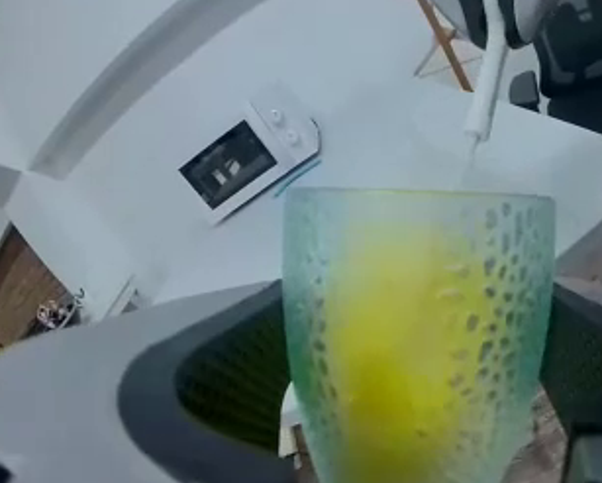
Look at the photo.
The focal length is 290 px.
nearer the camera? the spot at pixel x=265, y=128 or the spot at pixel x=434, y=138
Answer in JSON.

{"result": "spot at pixel x=434, y=138"}

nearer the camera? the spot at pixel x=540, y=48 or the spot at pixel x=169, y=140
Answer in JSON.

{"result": "spot at pixel x=540, y=48"}

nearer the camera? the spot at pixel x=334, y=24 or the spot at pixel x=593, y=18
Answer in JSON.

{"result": "spot at pixel x=593, y=18"}

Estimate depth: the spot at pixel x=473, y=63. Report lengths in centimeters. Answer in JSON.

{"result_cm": 89}

